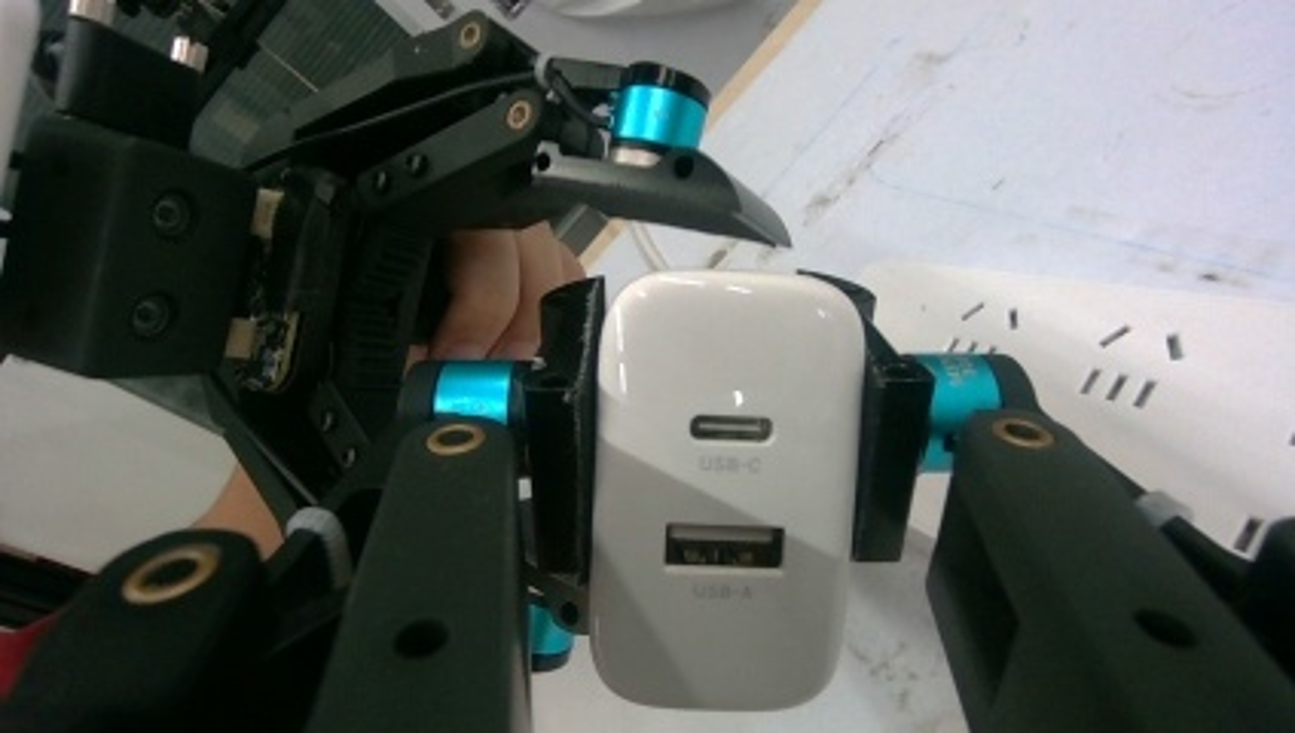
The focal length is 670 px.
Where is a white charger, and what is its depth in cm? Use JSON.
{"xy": [719, 493], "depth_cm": 8.7}
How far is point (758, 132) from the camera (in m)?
0.45
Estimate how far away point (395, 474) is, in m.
0.07
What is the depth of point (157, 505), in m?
1.91
